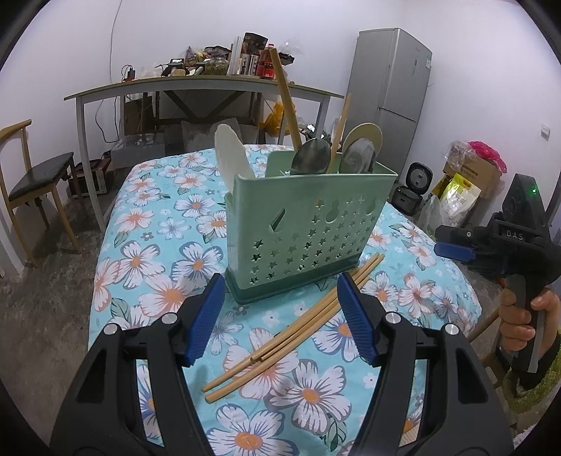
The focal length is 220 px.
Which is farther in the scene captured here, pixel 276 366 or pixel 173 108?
pixel 173 108

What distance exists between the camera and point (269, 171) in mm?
218

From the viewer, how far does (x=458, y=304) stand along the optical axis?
248mm

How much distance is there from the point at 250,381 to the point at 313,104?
2394 mm

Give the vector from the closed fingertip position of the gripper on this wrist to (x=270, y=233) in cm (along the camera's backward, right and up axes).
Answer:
(-5.1, -0.9, 2.6)

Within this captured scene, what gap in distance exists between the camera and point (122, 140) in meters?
0.902

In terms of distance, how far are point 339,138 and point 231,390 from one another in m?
0.281

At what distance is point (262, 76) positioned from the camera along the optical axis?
1.065 metres

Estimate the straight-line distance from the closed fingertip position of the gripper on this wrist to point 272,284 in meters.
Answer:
0.102

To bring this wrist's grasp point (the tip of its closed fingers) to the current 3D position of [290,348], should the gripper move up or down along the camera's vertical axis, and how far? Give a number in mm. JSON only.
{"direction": "down", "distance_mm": 83}

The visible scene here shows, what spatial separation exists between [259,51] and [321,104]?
1.054 meters

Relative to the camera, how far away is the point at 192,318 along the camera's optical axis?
77 mm

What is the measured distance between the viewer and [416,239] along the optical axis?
0.370 m

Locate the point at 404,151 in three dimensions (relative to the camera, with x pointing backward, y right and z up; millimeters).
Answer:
(-2014, 1354, 797)

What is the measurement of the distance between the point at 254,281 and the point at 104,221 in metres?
1.154

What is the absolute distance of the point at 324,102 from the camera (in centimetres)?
84.0

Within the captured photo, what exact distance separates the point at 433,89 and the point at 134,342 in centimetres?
271.8

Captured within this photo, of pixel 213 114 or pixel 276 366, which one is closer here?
pixel 276 366

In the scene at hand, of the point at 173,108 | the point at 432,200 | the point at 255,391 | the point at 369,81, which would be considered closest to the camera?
the point at 255,391

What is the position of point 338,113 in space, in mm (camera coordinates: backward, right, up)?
(-2208, 653, 1269)

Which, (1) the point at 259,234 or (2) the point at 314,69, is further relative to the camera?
(2) the point at 314,69

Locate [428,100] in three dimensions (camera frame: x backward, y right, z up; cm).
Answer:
(-166.6, 161.5, 135.1)

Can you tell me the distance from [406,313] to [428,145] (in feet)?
7.681

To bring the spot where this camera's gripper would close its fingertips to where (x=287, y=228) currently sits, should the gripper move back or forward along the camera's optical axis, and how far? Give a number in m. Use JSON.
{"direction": "forward", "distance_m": 0.057}

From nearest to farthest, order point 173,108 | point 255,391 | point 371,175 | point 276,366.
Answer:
point 255,391 < point 276,366 < point 371,175 < point 173,108

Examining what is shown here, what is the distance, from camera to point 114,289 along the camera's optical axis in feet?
0.594

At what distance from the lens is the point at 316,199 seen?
0.598ft
